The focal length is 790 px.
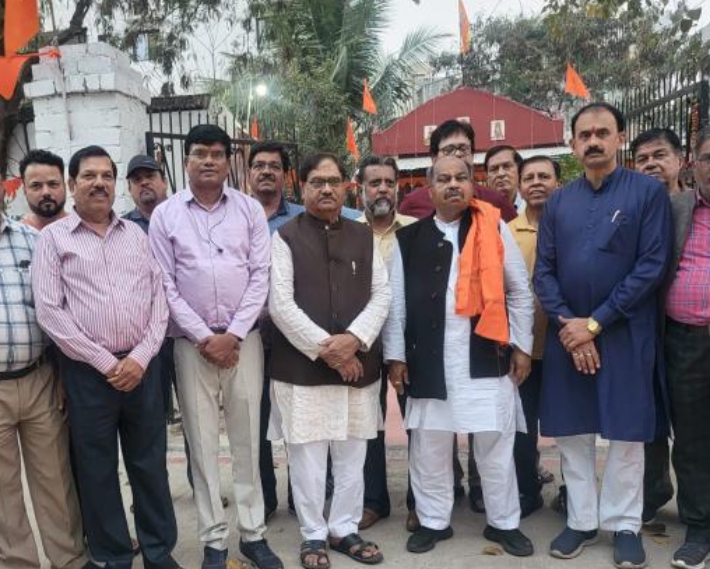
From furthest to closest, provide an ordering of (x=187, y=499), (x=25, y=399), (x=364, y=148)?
(x=364, y=148) → (x=187, y=499) → (x=25, y=399)

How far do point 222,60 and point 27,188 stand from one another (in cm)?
1405

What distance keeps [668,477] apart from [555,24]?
18.1 feet

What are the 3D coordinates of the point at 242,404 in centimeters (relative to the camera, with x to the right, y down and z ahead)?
(-52, 56, 364)

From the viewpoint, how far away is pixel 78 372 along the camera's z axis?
3291 millimetres

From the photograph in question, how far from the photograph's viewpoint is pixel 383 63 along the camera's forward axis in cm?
2103

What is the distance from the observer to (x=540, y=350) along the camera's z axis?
418 cm

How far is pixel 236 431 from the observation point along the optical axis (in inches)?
144

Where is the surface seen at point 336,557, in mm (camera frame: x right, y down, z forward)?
(-90, 1325, 3796)

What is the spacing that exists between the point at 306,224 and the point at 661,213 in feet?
5.18

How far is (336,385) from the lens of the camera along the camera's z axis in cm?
372

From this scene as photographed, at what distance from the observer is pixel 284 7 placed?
1197 cm

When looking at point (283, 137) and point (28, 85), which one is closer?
point (28, 85)

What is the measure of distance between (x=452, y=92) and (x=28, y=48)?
40.5 ft

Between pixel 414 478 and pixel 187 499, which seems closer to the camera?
pixel 414 478

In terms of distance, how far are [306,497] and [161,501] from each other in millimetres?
707

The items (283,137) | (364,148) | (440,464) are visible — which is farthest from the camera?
(364,148)

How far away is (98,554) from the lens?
3.43 meters

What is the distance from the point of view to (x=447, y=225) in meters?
3.96

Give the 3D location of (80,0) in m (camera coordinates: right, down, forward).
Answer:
(-3.82, -3.94, 10.99)

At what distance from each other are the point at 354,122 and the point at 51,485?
17673 mm

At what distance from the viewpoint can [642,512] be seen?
392cm

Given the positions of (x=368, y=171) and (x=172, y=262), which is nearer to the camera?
(x=172, y=262)
